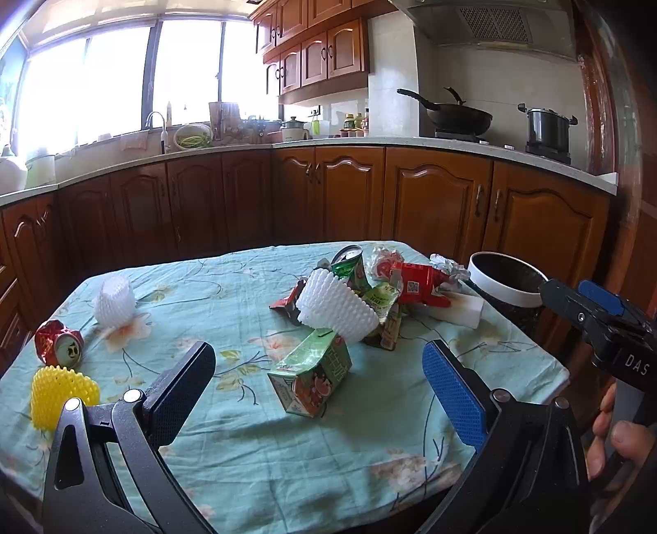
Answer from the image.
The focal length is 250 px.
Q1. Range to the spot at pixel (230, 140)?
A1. About 65.9 in.

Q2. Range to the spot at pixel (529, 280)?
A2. About 17.0 in.

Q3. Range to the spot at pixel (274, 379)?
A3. About 7.8 in.

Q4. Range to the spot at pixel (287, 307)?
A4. About 12.9 in.

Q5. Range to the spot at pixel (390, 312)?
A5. About 12.4 in.

